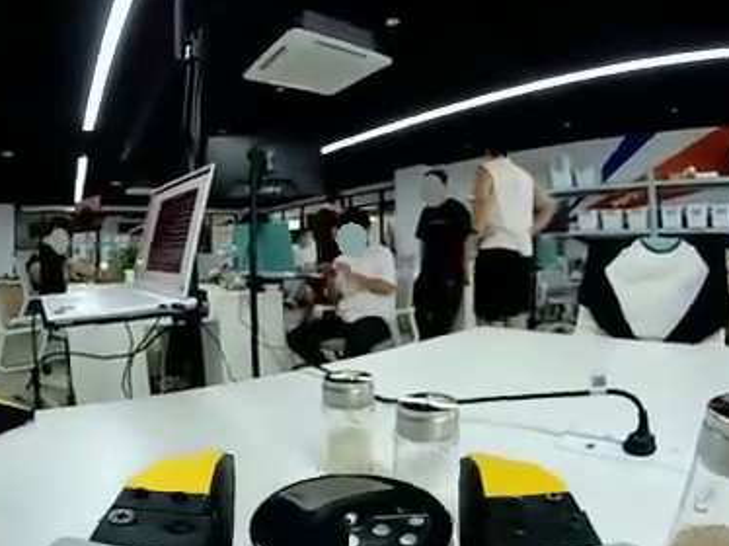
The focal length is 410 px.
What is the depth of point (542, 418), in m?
0.43
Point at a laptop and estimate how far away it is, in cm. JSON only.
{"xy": [166, 272], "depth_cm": 73.3}
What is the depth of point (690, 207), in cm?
324.3
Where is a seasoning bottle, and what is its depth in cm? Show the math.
Position in the image: (347, 404)
Opposite edges: (324, 422), (375, 422)
Apparent size = 375 − 324 = 51 px
True size ≈ 4.3 cm
Depth = focal length × true size ÷ apparent size = 410 × 4.3 ÷ 51 = 34.6 cm
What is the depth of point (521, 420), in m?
0.43
